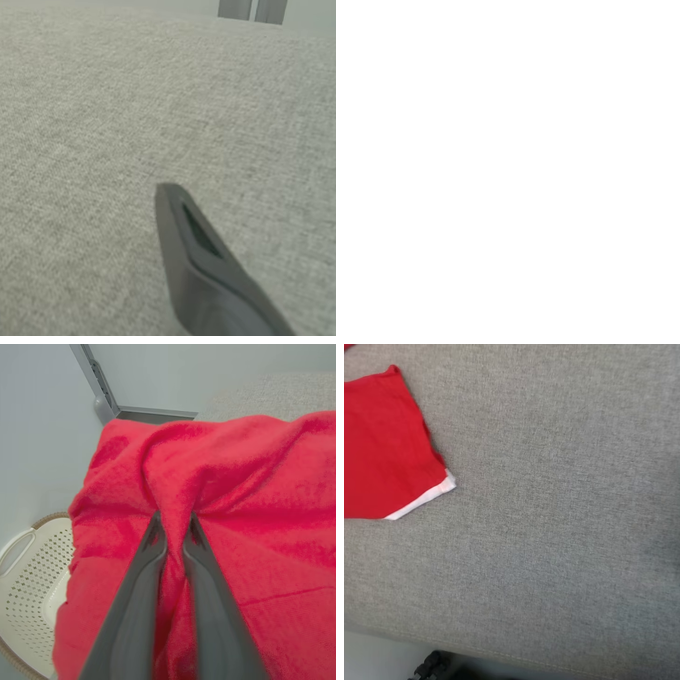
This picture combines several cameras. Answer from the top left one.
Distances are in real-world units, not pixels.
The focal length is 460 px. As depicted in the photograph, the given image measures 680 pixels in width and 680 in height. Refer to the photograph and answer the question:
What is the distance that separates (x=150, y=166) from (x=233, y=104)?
0.050 m

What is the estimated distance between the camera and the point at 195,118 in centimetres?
17.0

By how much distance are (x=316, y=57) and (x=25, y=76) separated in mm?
123

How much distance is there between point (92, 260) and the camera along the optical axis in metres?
0.115

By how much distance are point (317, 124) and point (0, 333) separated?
0.124 meters

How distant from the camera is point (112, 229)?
4.84 inches

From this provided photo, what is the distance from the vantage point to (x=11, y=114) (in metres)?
0.165

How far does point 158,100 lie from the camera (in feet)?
0.588

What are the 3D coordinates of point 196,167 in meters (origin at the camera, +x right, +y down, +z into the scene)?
(0.008, 0.000, 0.146)

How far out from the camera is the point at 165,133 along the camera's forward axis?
0.161 m

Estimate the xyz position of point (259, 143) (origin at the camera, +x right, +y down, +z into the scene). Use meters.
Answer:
(0.028, -0.008, 0.159)

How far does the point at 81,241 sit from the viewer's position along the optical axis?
0.119m

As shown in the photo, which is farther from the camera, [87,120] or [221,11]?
[221,11]

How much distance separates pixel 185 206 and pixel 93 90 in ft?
0.316

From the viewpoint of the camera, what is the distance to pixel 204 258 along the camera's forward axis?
0.289 ft

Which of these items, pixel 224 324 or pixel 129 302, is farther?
pixel 129 302

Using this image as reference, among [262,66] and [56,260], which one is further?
[262,66]

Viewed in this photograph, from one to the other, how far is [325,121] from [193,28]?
0.095 meters

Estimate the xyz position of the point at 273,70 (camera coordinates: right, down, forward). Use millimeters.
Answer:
(41, -39, 203)

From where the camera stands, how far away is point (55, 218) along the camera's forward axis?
0.124 m

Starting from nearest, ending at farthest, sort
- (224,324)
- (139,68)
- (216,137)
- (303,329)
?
1. (224,324)
2. (303,329)
3. (216,137)
4. (139,68)

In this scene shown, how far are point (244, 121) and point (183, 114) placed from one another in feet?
0.067

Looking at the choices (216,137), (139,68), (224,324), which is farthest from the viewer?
(139,68)
